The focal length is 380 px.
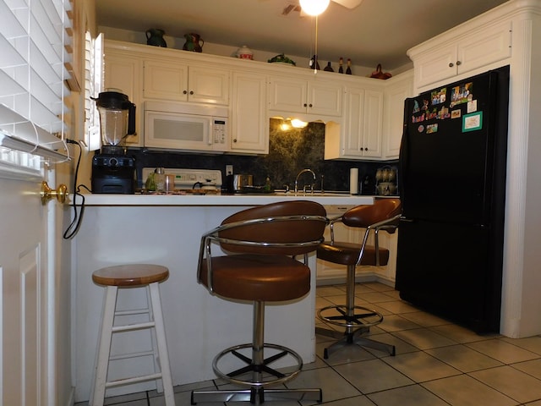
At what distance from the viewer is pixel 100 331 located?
5.14 feet

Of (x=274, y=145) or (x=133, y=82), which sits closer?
(x=133, y=82)

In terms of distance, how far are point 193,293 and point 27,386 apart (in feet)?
3.41

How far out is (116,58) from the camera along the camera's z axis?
3.44 metres

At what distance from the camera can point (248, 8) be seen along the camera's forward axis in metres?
3.28

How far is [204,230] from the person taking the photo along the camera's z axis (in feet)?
6.38

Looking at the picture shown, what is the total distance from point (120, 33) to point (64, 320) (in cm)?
317

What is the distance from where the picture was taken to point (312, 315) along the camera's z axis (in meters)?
2.18

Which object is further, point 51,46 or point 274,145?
point 274,145

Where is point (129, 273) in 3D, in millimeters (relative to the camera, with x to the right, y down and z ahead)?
(-571, 286, 1533)

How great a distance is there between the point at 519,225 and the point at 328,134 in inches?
93.6

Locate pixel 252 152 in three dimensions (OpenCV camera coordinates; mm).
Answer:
(-192, -532, 4000)

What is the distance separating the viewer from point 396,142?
4.23 meters

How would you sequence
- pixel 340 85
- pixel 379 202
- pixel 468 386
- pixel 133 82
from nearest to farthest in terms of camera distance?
pixel 468 386 → pixel 379 202 → pixel 133 82 → pixel 340 85

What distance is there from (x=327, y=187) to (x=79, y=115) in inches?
128

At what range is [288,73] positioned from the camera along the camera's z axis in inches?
158

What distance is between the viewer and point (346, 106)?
4.27 meters

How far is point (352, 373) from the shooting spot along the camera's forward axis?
6.91 feet

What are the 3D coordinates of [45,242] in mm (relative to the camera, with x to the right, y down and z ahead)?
(-698, 122, 1172)

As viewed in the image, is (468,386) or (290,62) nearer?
(468,386)

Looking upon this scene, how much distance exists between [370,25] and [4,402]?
384 centimetres

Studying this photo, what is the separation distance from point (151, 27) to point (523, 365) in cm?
406

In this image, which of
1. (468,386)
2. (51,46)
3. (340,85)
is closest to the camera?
(51,46)
